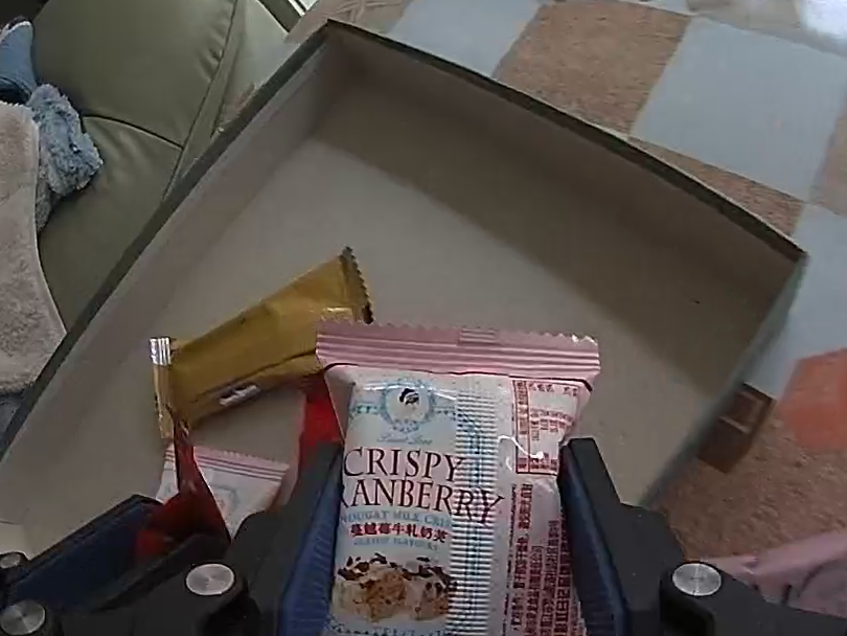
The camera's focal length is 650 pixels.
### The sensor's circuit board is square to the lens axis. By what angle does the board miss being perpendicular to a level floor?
About 58°.

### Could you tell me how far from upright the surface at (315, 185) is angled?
About 89°.

